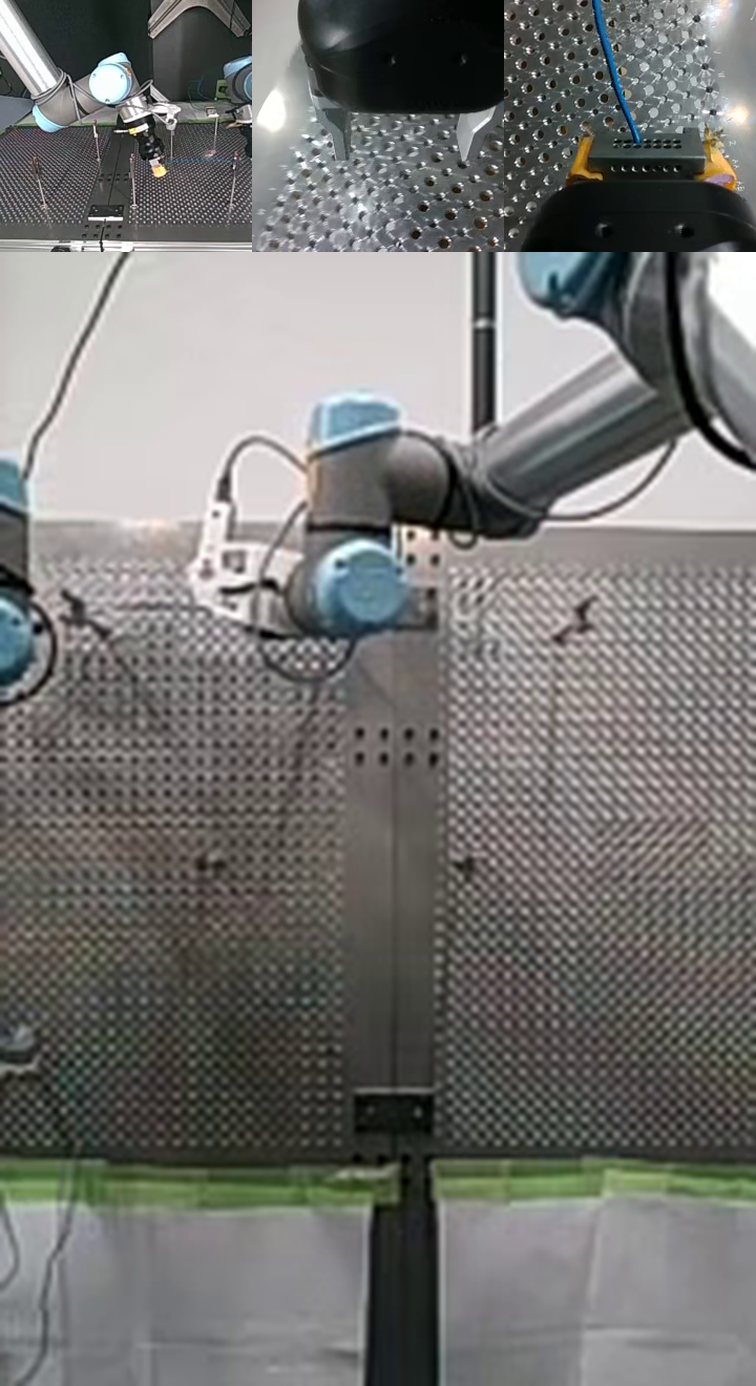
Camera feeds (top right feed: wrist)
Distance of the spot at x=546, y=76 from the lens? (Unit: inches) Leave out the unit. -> 10.5
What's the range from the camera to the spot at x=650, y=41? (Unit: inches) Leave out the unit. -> 10.4
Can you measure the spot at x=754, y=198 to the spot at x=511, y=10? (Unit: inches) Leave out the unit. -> 10.2
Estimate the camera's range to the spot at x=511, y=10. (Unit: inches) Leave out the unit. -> 10.3
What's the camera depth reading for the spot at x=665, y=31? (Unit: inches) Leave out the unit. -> 10.3
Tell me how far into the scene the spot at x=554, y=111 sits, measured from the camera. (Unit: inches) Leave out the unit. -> 10.6
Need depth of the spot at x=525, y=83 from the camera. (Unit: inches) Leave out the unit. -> 10.5
